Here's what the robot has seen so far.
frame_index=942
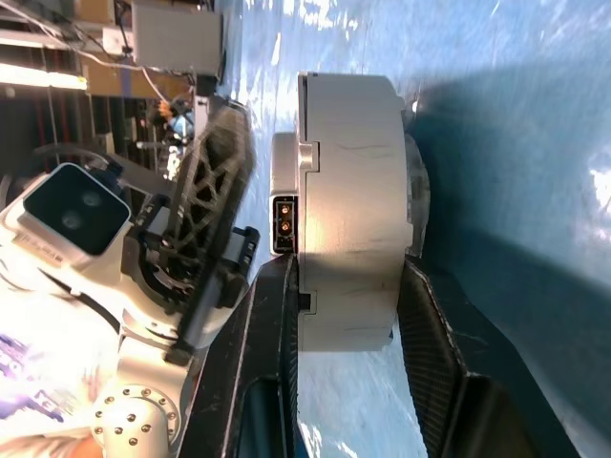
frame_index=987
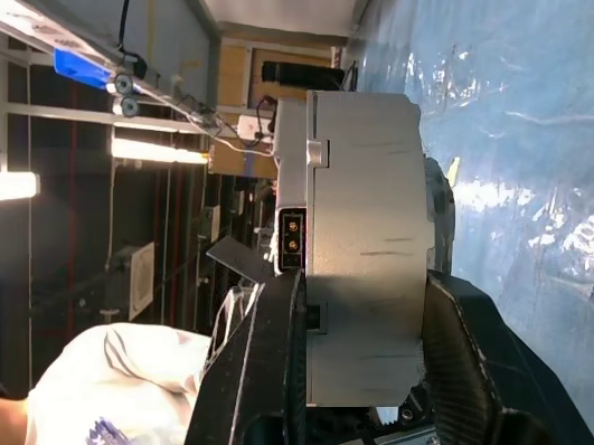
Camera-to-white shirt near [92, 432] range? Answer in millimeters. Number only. 769
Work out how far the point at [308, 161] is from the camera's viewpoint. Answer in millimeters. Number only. 97
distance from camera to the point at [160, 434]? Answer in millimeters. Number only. 775
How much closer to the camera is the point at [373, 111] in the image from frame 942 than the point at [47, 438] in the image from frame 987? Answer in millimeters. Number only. 677
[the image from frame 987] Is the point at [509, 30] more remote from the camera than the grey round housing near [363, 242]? yes
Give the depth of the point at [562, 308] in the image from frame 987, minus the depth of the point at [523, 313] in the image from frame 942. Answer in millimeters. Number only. 101
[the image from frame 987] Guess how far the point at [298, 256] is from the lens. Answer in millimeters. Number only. 102
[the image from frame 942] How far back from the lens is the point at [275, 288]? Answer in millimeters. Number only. 76
